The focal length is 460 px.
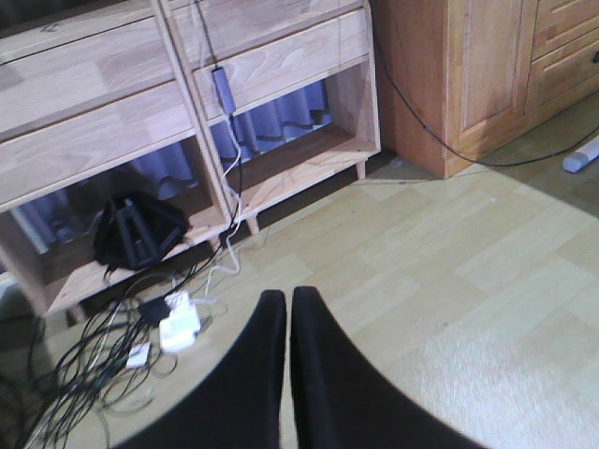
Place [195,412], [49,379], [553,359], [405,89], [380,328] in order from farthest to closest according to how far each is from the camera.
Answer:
[405,89] > [49,379] > [380,328] > [553,359] > [195,412]

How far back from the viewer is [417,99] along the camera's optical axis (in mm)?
1550

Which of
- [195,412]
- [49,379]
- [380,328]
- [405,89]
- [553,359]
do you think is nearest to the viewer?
[195,412]

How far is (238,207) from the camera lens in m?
1.572

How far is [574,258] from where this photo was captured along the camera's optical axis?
1261mm

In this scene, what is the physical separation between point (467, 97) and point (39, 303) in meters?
1.446

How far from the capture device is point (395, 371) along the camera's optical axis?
109.6 cm

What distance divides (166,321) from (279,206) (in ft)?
2.110

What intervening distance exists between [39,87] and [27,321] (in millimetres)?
933

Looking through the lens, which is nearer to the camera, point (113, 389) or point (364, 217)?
point (113, 389)

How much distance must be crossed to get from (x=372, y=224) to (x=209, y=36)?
2.687ft

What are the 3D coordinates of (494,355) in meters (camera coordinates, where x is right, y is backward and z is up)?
(0.476, -1.081, -0.351)

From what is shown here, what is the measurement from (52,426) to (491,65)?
164.0 cm

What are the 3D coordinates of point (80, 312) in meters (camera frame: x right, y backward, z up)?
(-0.673, -1.496, -0.348)

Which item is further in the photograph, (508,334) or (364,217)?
(364,217)

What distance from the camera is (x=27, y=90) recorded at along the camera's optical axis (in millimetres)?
1022

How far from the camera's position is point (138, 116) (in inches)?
45.73

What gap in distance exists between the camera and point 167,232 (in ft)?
4.809

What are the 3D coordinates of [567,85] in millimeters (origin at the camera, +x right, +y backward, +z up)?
(1065, -1783, 458)

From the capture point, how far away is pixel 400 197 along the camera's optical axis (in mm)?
1605

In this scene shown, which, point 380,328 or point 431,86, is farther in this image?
point 431,86

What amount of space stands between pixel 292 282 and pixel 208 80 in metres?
0.652

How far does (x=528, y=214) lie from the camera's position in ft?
4.677
